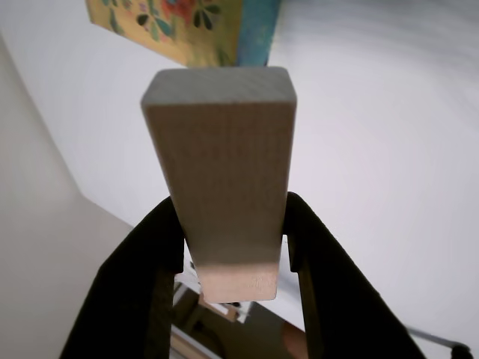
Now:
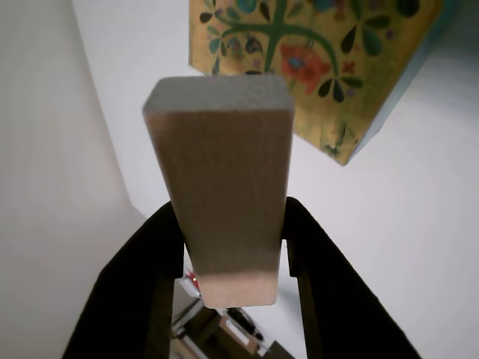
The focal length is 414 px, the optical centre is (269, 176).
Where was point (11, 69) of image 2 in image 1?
out of view
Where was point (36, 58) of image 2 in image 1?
out of view
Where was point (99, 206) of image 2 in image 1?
[37, 200]
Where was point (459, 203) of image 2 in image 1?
[336, 139]
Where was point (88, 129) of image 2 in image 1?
[21, 127]
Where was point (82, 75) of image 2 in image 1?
[14, 76]
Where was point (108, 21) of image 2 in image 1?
[34, 23]
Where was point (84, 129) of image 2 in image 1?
[17, 127]
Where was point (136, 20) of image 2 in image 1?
[57, 19]
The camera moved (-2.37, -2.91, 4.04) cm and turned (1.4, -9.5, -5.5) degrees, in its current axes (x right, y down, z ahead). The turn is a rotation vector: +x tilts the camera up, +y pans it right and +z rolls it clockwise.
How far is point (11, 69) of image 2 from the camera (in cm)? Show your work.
Same point in image 1: out of view, so can't triangulate
Estimated depth ≈ 41.9 cm
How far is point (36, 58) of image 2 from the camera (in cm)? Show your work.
Same point in image 1: out of view, so can't triangulate
Estimated depth ≈ 44.7 cm
